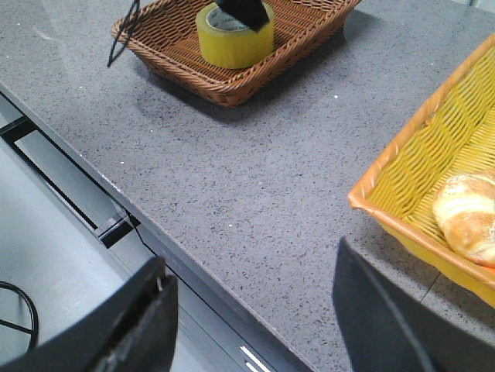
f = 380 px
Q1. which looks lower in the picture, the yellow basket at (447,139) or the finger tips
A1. the finger tips

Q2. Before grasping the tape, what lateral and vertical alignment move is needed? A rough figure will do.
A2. left by 25 millimeters, up by 55 millimeters

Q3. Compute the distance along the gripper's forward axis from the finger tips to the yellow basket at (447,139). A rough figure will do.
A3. 299 millimeters

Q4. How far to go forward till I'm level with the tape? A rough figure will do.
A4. 444 millimeters

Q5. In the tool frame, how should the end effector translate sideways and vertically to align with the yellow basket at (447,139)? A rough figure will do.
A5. right by 209 millimeters, down by 35 millimeters

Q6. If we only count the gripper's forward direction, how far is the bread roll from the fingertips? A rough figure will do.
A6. 193 millimeters

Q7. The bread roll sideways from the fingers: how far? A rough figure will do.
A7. right by 177 millimeters

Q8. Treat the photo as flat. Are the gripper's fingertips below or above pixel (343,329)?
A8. above

